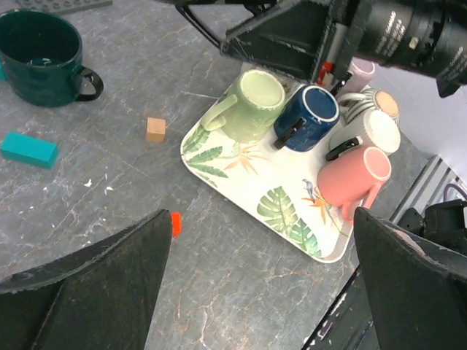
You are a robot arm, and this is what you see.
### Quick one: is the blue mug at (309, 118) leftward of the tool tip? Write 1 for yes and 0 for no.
0

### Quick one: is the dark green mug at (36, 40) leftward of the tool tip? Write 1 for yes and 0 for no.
1

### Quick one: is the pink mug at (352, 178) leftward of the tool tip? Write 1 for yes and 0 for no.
0

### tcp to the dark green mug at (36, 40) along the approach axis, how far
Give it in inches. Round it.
Around 12 inches

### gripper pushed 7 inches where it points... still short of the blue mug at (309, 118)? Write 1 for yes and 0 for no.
1

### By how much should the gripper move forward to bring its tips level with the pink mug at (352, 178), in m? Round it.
Around 0.23 metres

